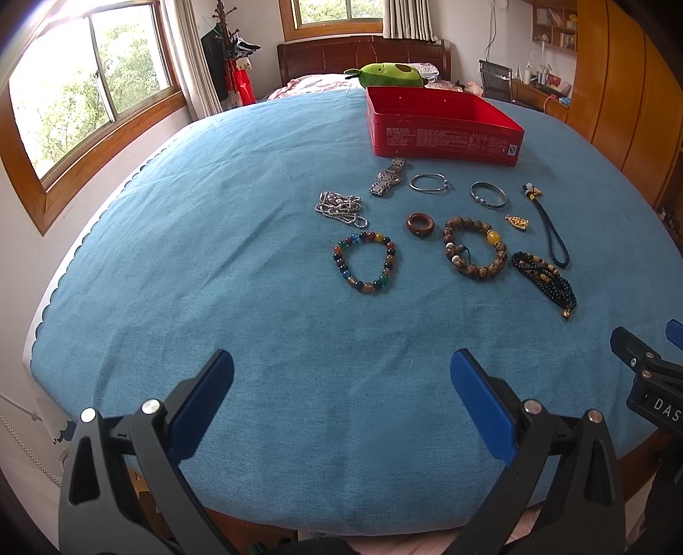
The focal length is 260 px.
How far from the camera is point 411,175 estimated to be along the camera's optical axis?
0.32 metres

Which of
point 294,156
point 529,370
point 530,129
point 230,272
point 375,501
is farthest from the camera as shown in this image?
point 530,129

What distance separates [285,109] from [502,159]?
56.4cm

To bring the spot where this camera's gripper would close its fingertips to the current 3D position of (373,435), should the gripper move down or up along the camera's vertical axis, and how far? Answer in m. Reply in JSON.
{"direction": "down", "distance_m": 0.066}

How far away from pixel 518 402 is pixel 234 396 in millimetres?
180

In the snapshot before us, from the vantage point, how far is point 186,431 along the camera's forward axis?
63mm

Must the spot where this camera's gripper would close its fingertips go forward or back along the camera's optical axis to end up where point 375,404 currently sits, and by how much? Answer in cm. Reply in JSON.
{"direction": "forward", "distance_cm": 3.2}

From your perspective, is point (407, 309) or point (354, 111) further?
point (354, 111)

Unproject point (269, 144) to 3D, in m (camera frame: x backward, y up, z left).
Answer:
(-0.434, 0.259, 0.136)

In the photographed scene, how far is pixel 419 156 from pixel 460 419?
1.147 ft

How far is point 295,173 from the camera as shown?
0.34m

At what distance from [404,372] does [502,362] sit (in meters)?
0.08

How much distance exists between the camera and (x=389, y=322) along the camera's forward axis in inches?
7.84

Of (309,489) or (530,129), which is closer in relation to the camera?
(309,489)

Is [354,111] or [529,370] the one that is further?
[354,111]

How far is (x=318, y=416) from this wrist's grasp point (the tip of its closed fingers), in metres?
0.07

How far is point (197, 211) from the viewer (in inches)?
12.51

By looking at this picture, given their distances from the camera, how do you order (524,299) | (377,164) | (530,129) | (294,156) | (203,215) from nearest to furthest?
(524,299), (203,215), (377,164), (294,156), (530,129)

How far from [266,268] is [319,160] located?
210 millimetres

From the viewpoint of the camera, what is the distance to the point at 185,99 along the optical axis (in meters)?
1.38

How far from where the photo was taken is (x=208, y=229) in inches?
11.40

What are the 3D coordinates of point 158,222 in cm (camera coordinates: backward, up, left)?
(-32.1, 9.0, 28.0)

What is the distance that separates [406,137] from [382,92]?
227 millimetres

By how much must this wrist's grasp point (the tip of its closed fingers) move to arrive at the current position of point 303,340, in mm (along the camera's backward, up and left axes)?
(-66, -10, 30)

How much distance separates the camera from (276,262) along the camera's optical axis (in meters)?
0.25

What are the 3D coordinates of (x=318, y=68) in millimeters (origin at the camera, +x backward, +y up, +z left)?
(-2085, 2240, 249)

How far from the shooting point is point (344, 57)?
1.98 meters
